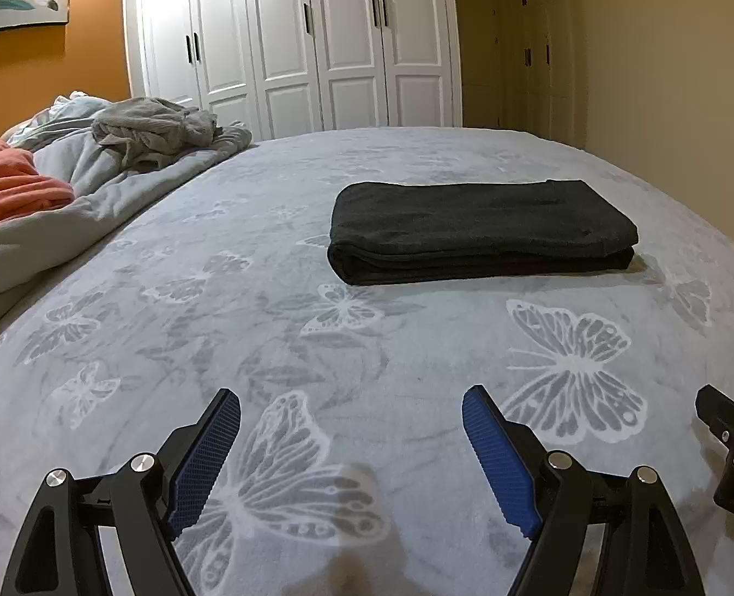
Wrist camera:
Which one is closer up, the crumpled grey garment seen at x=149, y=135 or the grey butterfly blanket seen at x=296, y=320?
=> the grey butterfly blanket
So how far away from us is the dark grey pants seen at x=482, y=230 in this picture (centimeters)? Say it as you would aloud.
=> twenty-nine centimetres
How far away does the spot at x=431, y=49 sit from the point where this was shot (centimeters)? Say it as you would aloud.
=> one hundred sixty-six centimetres
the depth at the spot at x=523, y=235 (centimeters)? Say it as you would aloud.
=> twenty-eight centimetres
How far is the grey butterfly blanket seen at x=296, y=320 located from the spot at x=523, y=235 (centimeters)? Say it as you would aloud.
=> twenty-one centimetres
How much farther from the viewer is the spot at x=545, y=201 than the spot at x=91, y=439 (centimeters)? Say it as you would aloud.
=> twenty centimetres
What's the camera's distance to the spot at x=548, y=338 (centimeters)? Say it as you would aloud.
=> twenty-one centimetres
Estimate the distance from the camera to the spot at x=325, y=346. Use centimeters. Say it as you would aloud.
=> twenty-two centimetres
